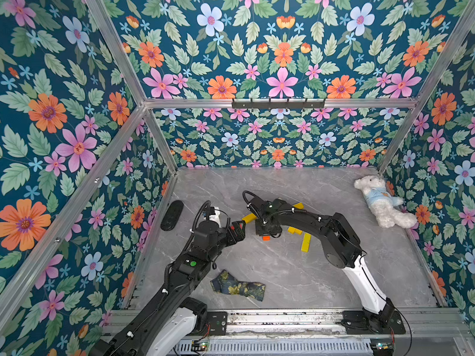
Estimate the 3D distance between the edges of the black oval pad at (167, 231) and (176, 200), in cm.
16.7
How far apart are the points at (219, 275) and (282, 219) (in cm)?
36.0
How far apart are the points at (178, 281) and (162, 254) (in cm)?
45.3
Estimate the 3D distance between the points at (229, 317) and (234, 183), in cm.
63.1
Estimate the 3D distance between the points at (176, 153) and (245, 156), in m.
0.38
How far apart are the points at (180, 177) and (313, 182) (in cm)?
72.9
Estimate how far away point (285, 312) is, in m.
0.78
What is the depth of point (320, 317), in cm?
76.5
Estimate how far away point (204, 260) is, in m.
0.61
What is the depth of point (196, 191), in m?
1.14
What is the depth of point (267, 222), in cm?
72.6
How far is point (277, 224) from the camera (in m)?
0.73
